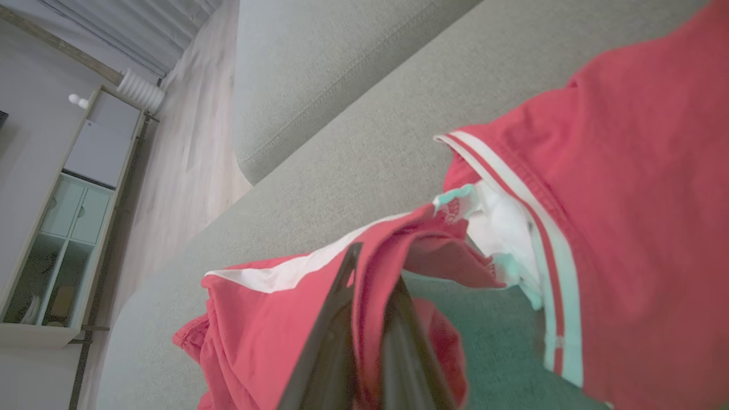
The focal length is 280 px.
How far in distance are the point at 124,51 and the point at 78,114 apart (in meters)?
1.26

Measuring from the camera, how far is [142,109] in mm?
2533

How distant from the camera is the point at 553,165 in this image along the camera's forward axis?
0.470 feet

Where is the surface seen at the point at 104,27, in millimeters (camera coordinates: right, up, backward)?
(-2658, 2044, -2678)

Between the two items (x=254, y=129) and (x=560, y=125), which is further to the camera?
(x=254, y=129)

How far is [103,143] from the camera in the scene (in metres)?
2.07

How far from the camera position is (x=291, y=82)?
0.47 metres

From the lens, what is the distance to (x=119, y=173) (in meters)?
2.09

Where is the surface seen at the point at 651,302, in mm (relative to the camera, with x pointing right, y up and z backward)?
(116, -30, -109)

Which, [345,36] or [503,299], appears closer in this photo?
[503,299]

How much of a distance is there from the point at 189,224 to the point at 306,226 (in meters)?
1.41

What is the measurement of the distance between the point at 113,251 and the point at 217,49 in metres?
1.74

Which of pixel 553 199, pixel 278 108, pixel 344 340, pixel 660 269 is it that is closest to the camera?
pixel 344 340

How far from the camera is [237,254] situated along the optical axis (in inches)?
13.35

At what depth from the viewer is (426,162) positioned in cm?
22.1

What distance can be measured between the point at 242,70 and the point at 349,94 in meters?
0.34

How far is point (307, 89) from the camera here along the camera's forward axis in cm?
44.9

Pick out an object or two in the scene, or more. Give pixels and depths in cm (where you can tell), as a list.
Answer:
- garment [285,319]
- pale cabinet [62,227]: 166.7 cm
